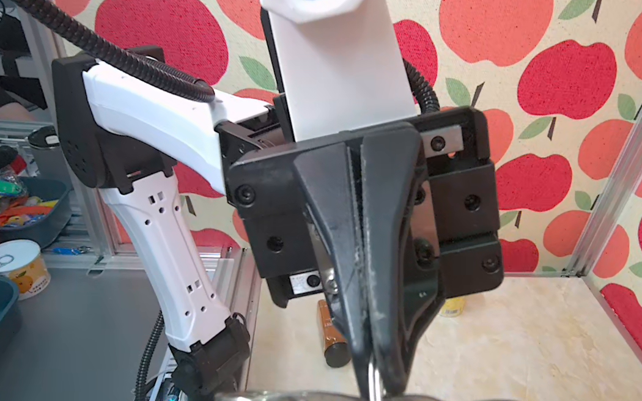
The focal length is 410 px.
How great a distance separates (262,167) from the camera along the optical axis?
0.157 meters

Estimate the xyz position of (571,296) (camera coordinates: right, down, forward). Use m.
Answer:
(0.538, 0.192, 0.807)

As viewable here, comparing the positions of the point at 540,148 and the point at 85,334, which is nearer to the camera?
the point at 85,334

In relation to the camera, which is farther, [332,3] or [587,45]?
[587,45]

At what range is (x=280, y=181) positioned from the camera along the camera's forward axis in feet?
0.515

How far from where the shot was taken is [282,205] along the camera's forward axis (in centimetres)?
16.1

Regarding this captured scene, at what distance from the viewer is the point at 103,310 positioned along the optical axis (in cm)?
75.2

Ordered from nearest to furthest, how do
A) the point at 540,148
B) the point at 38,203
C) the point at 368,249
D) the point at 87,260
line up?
the point at 368,249 → the point at 540,148 → the point at 87,260 → the point at 38,203

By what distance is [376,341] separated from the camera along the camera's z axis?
8.9 cm

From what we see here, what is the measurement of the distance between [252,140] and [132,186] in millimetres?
213

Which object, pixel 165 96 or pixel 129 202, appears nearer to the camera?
pixel 165 96

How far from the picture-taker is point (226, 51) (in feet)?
2.263

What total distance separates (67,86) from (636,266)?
0.948 meters

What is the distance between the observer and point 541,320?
0.751m

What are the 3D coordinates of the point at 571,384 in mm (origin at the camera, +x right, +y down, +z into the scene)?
(429, 295, 636)

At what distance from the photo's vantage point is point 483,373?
2.147 feet

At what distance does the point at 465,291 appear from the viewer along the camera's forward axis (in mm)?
163

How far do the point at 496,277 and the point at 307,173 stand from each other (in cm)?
8.8

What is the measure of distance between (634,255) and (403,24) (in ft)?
2.071

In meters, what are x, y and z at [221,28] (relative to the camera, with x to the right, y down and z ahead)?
(-0.146, -0.247, 0.672)

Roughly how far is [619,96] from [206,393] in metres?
0.830

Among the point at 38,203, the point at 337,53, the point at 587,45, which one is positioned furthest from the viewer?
the point at 38,203

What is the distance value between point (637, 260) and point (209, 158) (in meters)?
0.848
